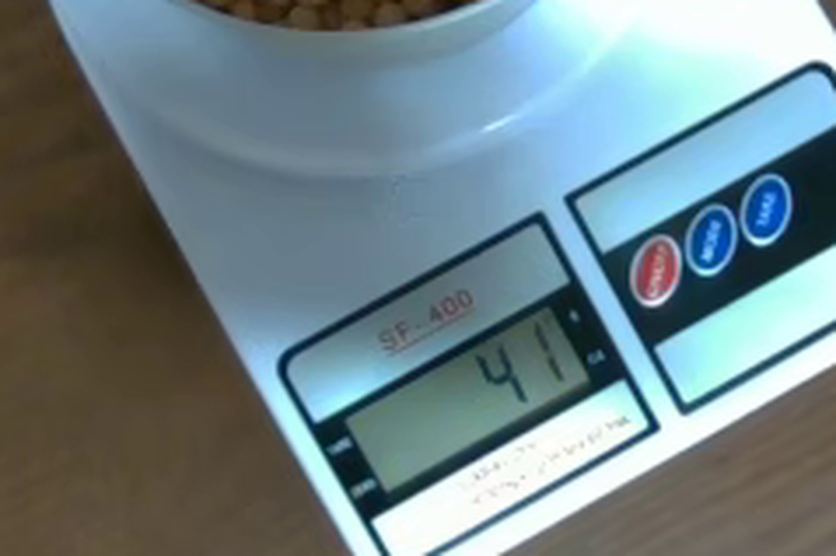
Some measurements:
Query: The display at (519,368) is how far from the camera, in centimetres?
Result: Roughly 25.2 cm
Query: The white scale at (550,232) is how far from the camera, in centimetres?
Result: Roughly 25.1 cm
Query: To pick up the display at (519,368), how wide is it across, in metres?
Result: Roughly 0.019 m
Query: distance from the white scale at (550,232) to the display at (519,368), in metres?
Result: Roughly 0.031 m
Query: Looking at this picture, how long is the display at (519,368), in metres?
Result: Roughly 0.051 m
